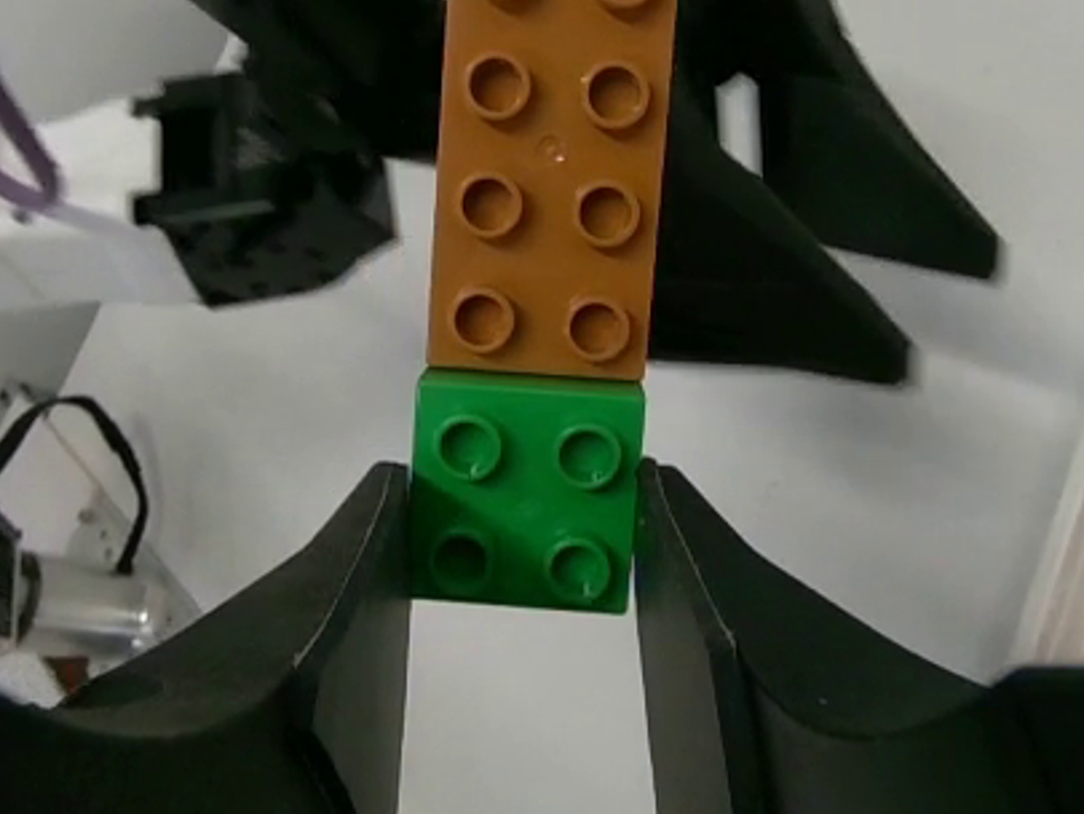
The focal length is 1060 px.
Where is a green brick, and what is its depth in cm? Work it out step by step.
Pixel: (528, 512)
Opposite edges: (517, 605), (532, 378)
Size in the image = √((532 - 517)² + (605 - 378)²) = 227 px
Physical size ≈ 3.1 cm
Depth = focal length × physical size / size in the image = 1060 × 3.1 / 227 = 14.5 cm
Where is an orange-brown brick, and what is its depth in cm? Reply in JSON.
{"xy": [555, 132], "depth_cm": 14.2}
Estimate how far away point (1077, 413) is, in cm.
39.5
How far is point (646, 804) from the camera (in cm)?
45.6
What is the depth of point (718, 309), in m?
0.27
